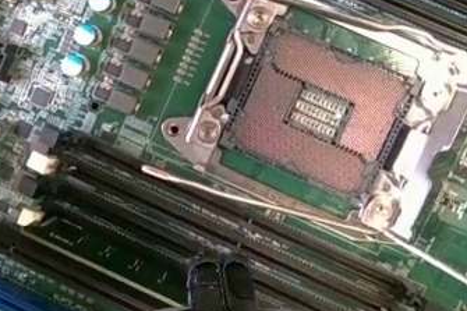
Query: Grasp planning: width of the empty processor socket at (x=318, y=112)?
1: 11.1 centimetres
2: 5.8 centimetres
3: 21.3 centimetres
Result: 2
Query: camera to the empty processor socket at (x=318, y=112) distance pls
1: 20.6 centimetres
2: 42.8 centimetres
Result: 1
